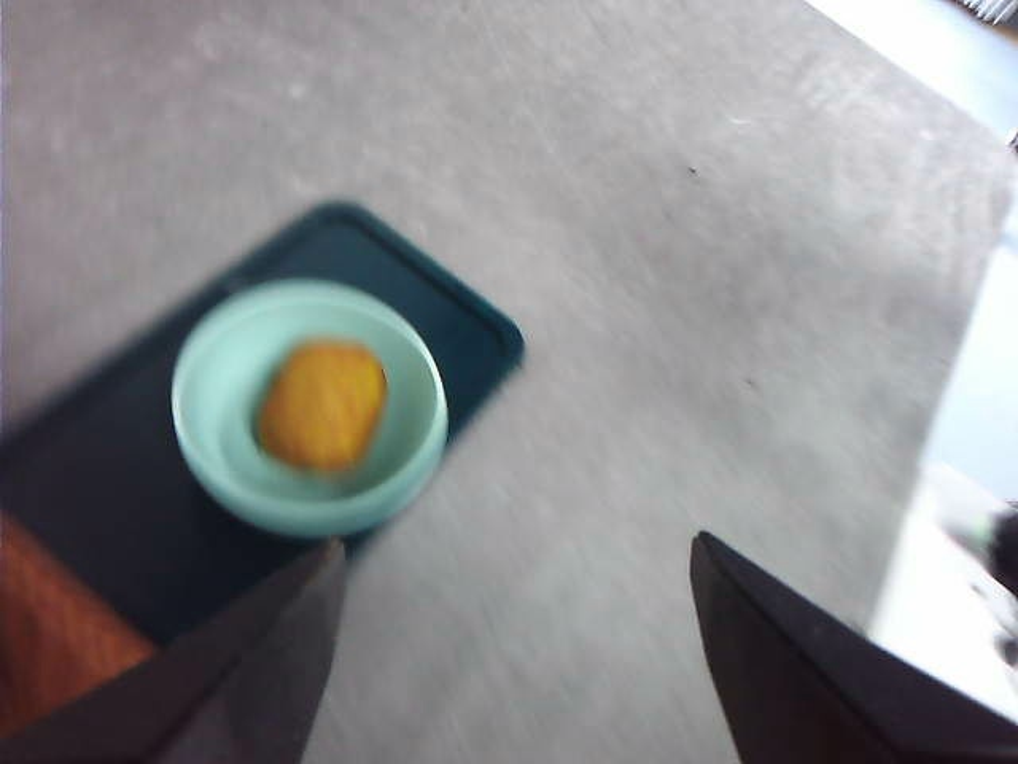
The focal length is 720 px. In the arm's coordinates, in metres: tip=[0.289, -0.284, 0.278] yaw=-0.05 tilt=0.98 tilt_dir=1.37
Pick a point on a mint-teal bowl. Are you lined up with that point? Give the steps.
Mint-teal bowl: at (231, 357)
Spot straight below the gripper: (403, 762)
Offset right in the image: about -0.106 m
Offset up in the image: about 0.172 m
Image right, in the arm's axes = (cos(yaw), sin(yaw)) = (cos(-0.05), sin(-0.05)) = (0.999, -0.050)
Image up, in the arm's axes = (-sin(yaw), cos(yaw)) = (0.050, 0.999)
Move = offset right * image right + offset up * image up = -0.106 * (0.999, -0.050) + 0.172 * (0.050, 0.999) = (-0.097, 0.177) m
New position = tip + move = (0.289, -0.284) + (-0.097, 0.177) = (0.192, -0.107) m
Distance to move = sqrt((-0.097)^2 + 0.177^2) = 0.202 m
Lined up (within 0.02 m)? 0.202 >= 0.02, so no
